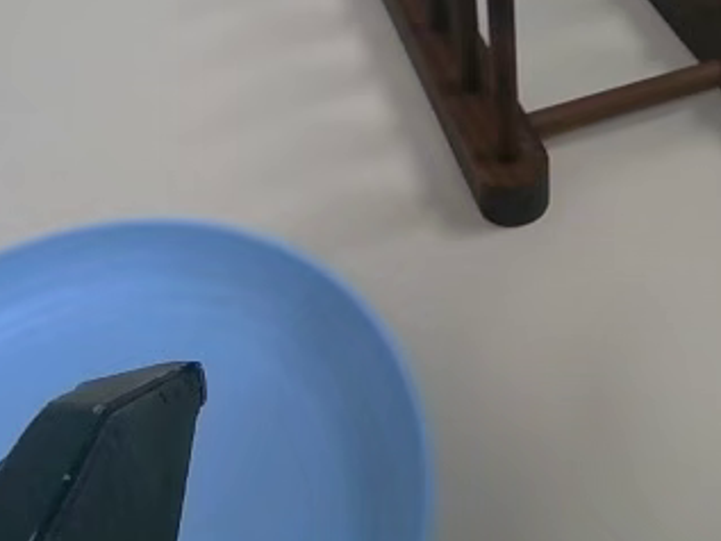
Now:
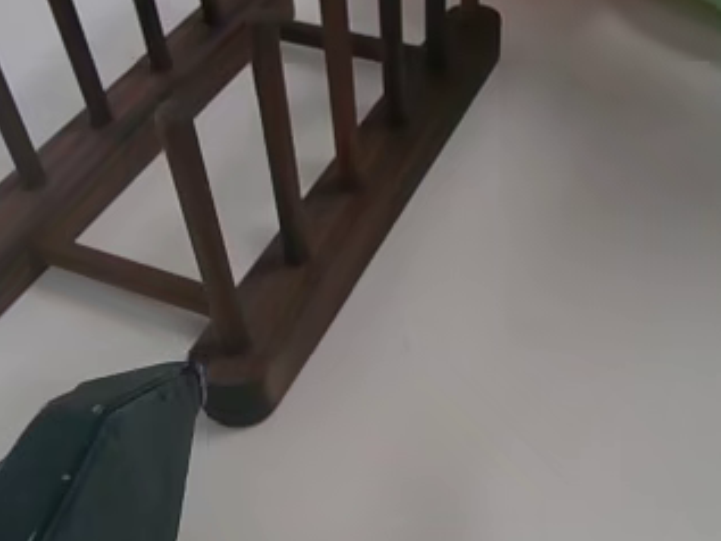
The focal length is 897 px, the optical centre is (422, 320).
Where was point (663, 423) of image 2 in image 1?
out of view
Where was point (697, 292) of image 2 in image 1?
out of view
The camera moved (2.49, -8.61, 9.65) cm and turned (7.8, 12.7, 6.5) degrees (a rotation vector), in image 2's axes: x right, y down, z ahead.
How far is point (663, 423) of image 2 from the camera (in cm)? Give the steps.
Match in image 1: out of view, so can't triangulate
Estimated depth: about 24.1 cm
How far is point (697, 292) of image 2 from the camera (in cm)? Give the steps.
Match in image 1: out of view, so can't triangulate
Estimated depth: about 27.3 cm
